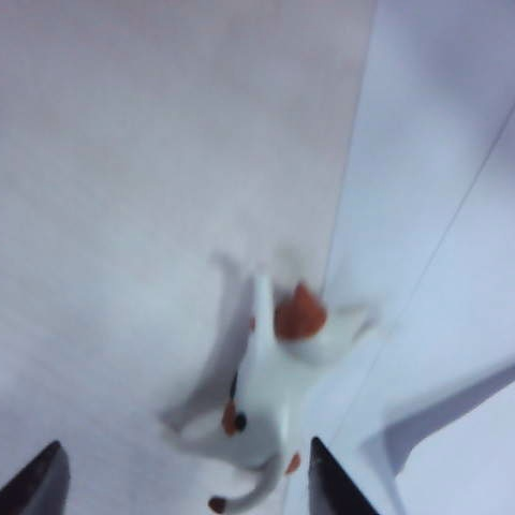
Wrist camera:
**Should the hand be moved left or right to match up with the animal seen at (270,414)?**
Right

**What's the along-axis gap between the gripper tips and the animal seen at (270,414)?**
0.018 meters

